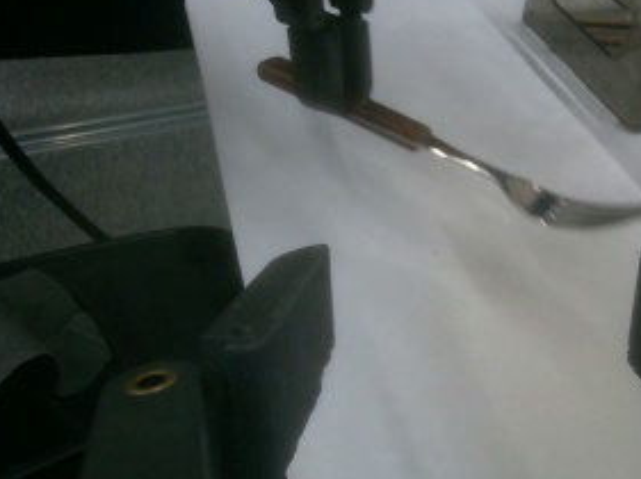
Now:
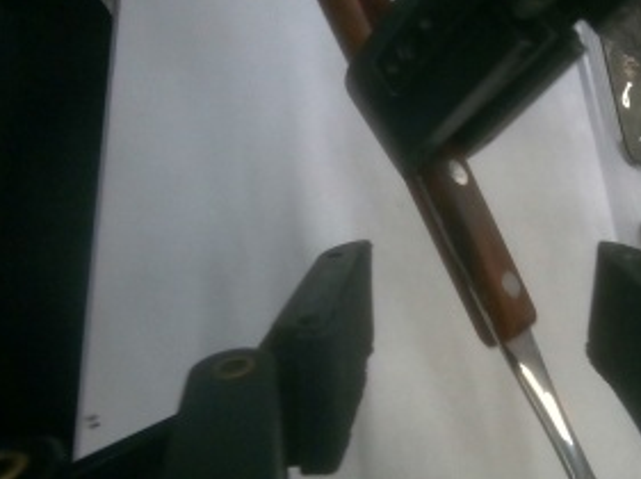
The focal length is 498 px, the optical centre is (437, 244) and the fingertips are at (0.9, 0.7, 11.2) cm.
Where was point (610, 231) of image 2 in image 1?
[637, 192]
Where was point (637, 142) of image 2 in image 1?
[629, 113]
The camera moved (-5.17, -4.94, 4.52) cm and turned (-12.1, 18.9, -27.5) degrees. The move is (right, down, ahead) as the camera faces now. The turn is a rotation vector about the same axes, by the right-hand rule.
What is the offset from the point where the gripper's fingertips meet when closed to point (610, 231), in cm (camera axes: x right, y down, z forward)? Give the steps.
Same point in image 1: (637, 192)
Lens distortion: small
With the camera's turn undone = (637, 192) rotated by (12.1, -18.9, 27.5) degrees = (496, 151)
Parallax in x = 496 - 610 = -114 px
Pixels from centre = 496 - 437 = 59 px
Depth = (focal length * move right - pixels from centre * move ahead) / parallax = (498 * (-5.17) - 59 * 4.52) / (-114) = (-2574.66 - 266.68) / (-114) = -2841.34 / (-114) = 24.9 cm
Right of the camera = (x - centre x) * depth / focal length = (610 - 437) * 24.9 / 498 = 8.7 cm
Down from the camera = (y - centre y) * depth / focal length = (231 - 244) * 24.9 / 498 = -0.7 cm
From the fingertips = (right, down, depth) - fingertips = (8.7, -0.7, 24.9) - (0.9, 0.7, 11.2) = (7.8, -1.4, 13.7) cm
Is that point where the fingertips would close? no
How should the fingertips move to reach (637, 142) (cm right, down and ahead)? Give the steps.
Same point in image 1: (629, 113)
Lens distortion: small
With the camera's turn undone = (629, 113) rotated by (12.1, -18.9, 27.5) degrees = (528, 79)
Parallax in x = 528 - 637 = -109 px
Pixels from centre = 528 - 437 = 91 px
Depth = (focal length * move right - pixels from centre * move ahead) / parallax = (498 * (-5.17) - 91 * 4.52) / (-109) = (-2574.66 - 411.32) / (-109) = -2985.98 / (-109) = 27.4 cm
Right of the camera = (x - centre x) * depth / focal length = (637 - 437) * 27.4 / 498 = 11.0 cm
Down from the camera = (y - centre y) * depth / focal length = (142 - 244) * 27.4 / 498 = -5.6 cm
From the fingertips = (right, down, depth) - fingertips = (11.0, -5.6, 27.4) - (0.9, 0.7, 11.2) = (10.1, -6.3, 16.2) cm
Is that point where the fingertips would close? no
